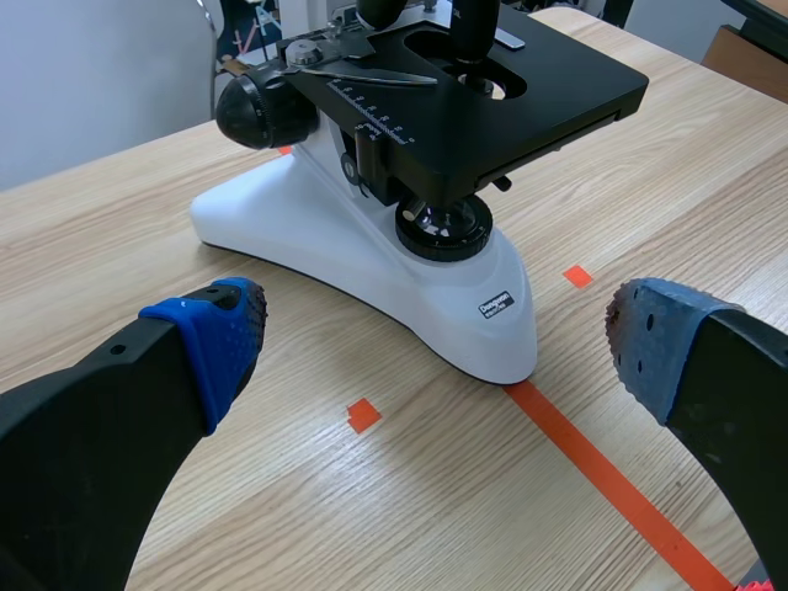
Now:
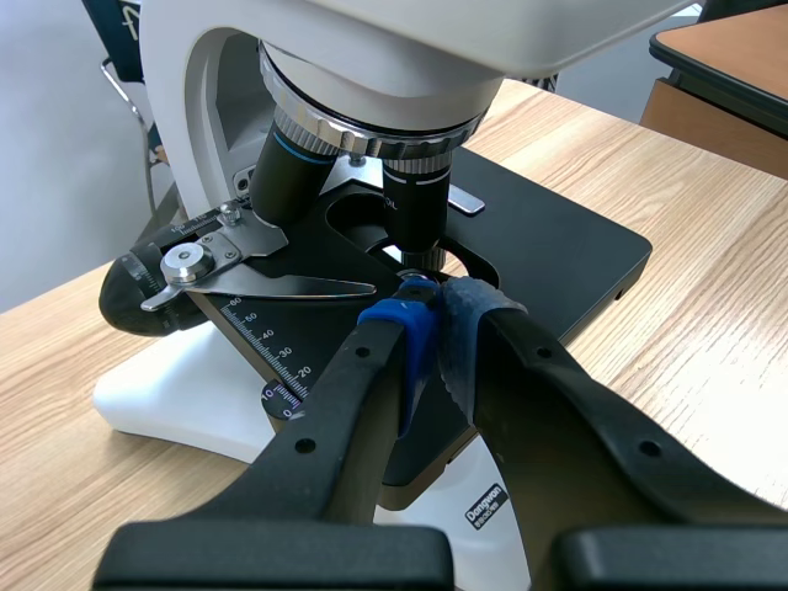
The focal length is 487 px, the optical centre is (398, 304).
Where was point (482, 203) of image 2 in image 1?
[523, 43]
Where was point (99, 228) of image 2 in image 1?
[161, 131]
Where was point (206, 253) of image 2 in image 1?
[317, 47]
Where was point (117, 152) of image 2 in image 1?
[184, 58]
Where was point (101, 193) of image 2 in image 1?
[166, 98]
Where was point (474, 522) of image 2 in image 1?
[485, 313]
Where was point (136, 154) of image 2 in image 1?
[203, 65]
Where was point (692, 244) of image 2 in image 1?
[715, 164]
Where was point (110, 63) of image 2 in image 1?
out of view
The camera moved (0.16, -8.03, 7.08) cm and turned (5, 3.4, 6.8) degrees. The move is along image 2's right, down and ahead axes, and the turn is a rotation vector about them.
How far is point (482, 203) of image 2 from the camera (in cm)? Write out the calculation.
In image 1: (523, 43)
Lens distortion: small
Without the rotation = (523, 43) rotated by (-5, -3.4, -6.8) degrees = (461, 87)
Parallax in y = 87 - 203 = -116 px
Pixels from centre = 87 - 304 = -217 px
Depth = (focal length · move down - pixels from centre · move ahead) / parallax = (487 · (-8.03) - (-217) · 7.08) / (-116) = (-3910.61 - (-1536.36)) / (-116) = -2374.25 / (-116) = 20.5 cm
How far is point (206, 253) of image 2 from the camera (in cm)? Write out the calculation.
In image 1: (317, 47)
Lens distortion: small
Without the rotation = (317, 47) rotated by (-5, -3.4, -6.8) degrees = (264, 109)
Parallax in y = 109 - 253 = -144 px
Pixels from centre = 109 - 304 = -195 px
Depth = (focal length · move down - pixels from centre · move ahead) / parallax = (487 · (-8.03) - (-195) · 7.08) / (-144) = (-3910.61 - (-1380.6)) / (-144) = -2530.01 / (-144) = 17.6 cm
